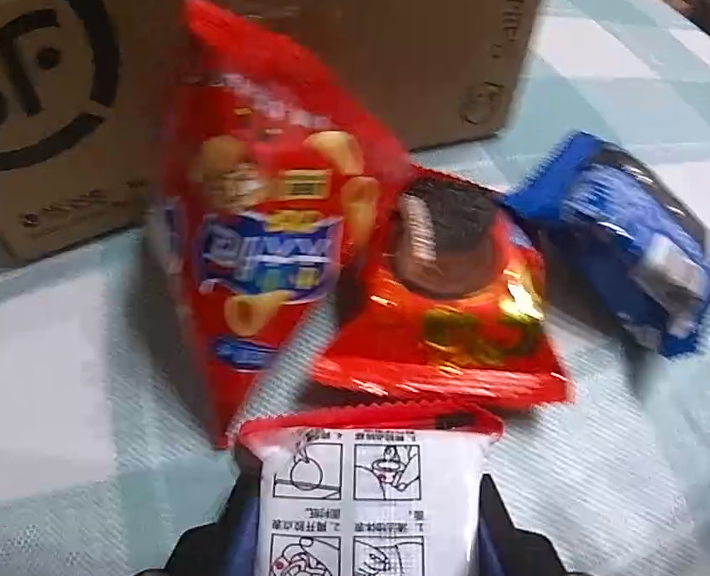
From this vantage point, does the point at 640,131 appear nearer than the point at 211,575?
No

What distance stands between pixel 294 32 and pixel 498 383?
0.350ft

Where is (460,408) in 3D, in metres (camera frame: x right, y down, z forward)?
(0.026, 0.030, 0.127)

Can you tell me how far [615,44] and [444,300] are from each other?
0.265 meters

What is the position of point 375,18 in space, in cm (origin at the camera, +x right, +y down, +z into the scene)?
(0.5, -7.4, 13.2)

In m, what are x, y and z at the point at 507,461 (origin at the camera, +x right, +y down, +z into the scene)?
(0.041, 0.046, 0.133)

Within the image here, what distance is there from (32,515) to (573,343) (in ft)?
0.560

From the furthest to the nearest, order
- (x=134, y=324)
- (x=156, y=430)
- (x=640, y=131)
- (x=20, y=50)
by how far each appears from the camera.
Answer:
(x=640, y=131)
(x=134, y=324)
(x=156, y=430)
(x=20, y=50)

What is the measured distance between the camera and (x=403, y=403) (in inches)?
5.05

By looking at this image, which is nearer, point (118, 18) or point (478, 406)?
point (118, 18)

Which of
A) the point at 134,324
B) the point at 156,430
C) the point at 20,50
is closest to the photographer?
the point at 20,50

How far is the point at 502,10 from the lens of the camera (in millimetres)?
141

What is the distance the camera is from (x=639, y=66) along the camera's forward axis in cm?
26.9

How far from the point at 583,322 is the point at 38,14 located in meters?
0.178

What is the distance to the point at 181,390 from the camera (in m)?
0.145

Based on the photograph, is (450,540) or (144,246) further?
(144,246)

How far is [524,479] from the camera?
5.12 inches

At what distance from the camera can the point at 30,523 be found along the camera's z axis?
119 millimetres

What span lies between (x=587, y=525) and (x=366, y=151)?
0.114 m

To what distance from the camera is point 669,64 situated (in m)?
0.278

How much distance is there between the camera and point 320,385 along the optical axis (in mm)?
146

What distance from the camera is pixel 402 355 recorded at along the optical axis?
0.442 ft

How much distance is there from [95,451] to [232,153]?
9.1 cm
